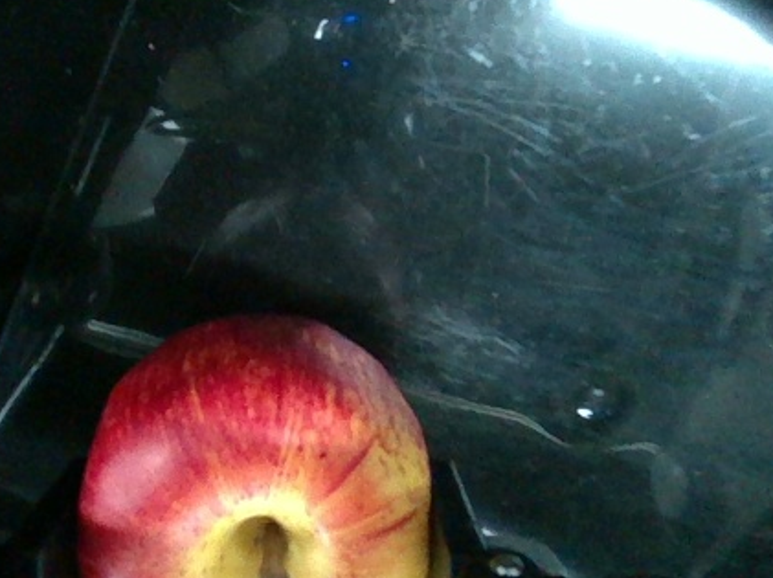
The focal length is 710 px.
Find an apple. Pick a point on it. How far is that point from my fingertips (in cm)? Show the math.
Where the fingertips would meet: pixel (260, 513), depth ≈ 16.4 cm
Apple: pixel (256, 494), depth ≈ 12.0 cm
Forward = object depth − fingertip depth = 12.0 − 16.4 = -4.4 cm
Right of the fingertips ≈ 0.2 cm
Down from the fingertips ≈ -2.0 cm
Distance = √(forward² + right² + down²) = √((-4.4)² + 0.2² + (-2.0)²) = 4.8 cm
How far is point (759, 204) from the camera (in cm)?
16.9
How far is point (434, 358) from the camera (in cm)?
18.9
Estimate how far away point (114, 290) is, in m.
0.187
